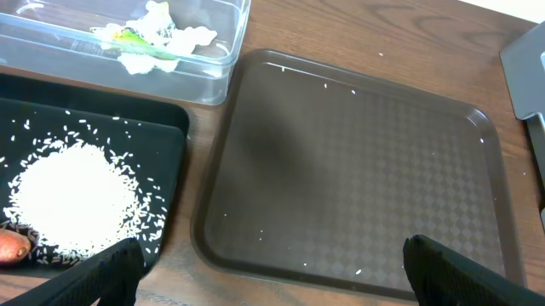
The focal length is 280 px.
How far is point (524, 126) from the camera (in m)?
0.458
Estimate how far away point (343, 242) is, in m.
0.326
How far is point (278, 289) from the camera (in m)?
0.297
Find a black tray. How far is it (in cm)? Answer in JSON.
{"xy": [356, 162], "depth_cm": 37.0}
